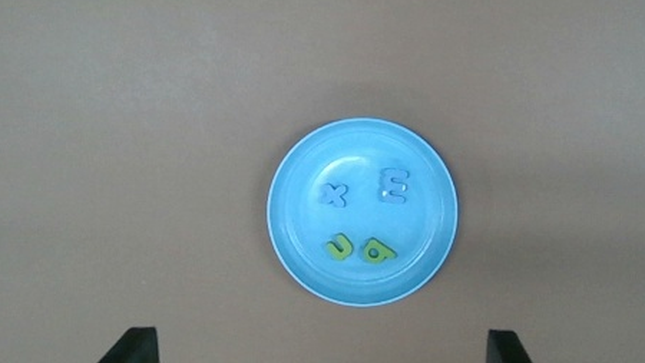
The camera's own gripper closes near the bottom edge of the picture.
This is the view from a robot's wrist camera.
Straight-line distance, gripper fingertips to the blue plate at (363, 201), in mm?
Roughly 439mm
